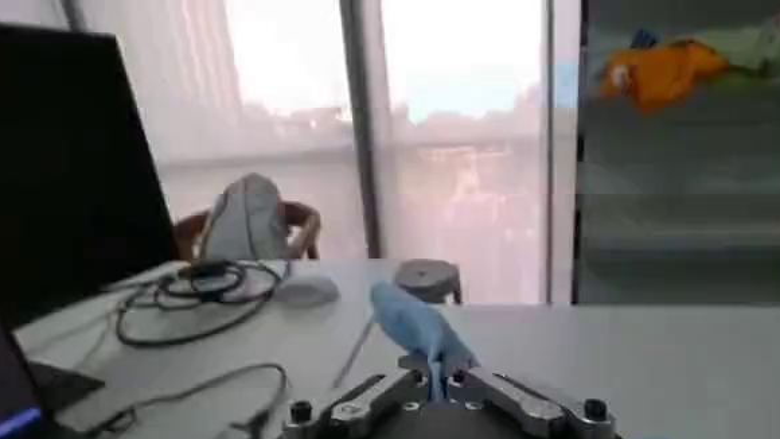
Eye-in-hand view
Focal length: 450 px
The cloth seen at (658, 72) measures 12.4 centimeters across.
